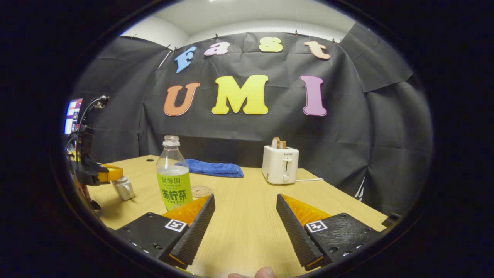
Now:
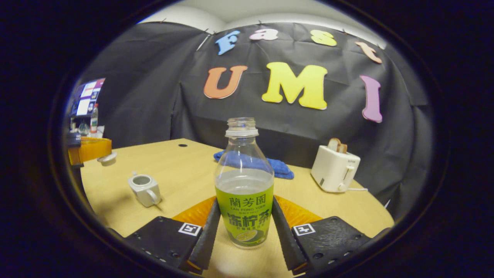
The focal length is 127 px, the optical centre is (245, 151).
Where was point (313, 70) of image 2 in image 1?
[255, 79]
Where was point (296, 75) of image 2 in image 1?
[240, 87]
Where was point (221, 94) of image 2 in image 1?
[178, 111]
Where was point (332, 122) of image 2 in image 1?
[274, 123]
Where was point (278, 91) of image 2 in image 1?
[224, 103]
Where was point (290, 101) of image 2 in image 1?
[235, 111]
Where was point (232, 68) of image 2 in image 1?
[187, 86]
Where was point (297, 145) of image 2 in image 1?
[246, 149]
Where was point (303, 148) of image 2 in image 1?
[252, 151]
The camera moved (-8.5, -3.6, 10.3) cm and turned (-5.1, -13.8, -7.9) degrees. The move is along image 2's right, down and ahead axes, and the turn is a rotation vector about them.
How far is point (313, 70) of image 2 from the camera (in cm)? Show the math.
Same point in image 1: (255, 79)
Lens distortion: too large to triangulate
Estimated depth ≈ 52.2 cm
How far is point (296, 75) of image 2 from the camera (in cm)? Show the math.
Same point in image 1: (240, 87)
Lens distortion: too large to triangulate
Estimated depth ≈ 57.5 cm
